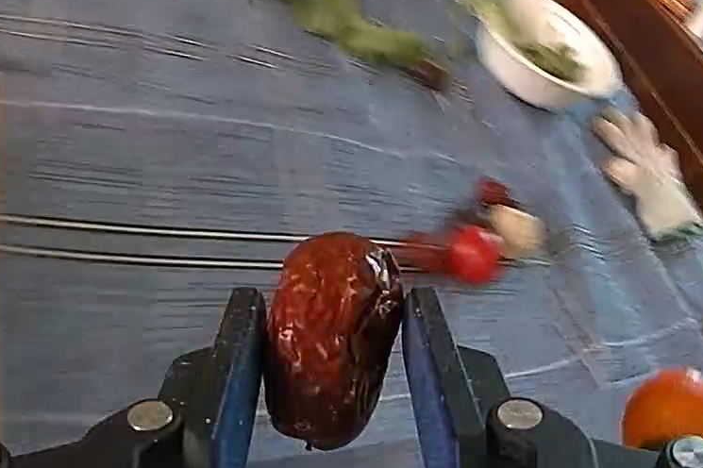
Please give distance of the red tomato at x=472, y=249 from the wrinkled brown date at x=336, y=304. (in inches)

I get 8 in.

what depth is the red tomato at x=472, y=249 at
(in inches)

12 in.

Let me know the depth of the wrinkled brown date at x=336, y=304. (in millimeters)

I'd say 112 mm.

